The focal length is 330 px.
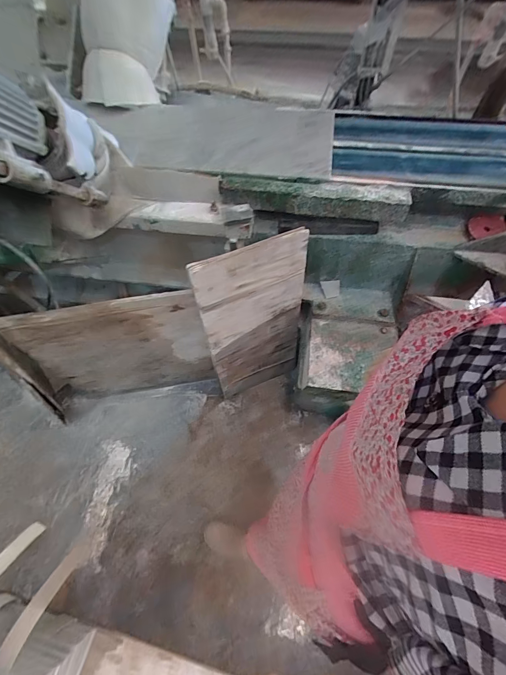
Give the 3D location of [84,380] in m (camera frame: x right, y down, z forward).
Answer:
(-0.596, 0.152, 1.157)

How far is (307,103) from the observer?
2.239 m

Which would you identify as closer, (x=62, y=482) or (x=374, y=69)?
(x=374, y=69)

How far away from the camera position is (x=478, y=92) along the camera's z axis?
6.678ft

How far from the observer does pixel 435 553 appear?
171mm

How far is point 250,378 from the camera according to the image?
4.166 feet

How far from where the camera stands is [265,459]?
1.196 metres

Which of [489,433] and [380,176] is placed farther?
[380,176]

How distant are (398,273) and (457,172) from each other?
0.948ft

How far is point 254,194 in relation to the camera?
0.801 metres

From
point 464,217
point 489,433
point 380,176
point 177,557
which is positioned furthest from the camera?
point 177,557

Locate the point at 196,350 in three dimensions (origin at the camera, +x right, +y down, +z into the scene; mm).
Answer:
(-192, 45, 1111)

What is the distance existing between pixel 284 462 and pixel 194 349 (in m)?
0.529

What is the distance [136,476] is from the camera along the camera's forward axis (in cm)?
117.2

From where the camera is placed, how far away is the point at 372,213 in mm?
804

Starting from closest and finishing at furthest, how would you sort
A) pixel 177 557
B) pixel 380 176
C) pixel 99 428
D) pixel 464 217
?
pixel 380 176
pixel 464 217
pixel 177 557
pixel 99 428

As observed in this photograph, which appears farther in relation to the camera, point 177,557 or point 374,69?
point 177,557

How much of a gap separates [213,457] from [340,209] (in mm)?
928

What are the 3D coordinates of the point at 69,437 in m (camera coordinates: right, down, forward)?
(-0.693, 0.377, 1.232)

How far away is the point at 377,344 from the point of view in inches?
39.29

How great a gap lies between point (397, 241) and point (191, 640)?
1291 millimetres

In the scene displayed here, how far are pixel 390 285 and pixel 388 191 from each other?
1.123ft

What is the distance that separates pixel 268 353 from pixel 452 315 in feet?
3.062
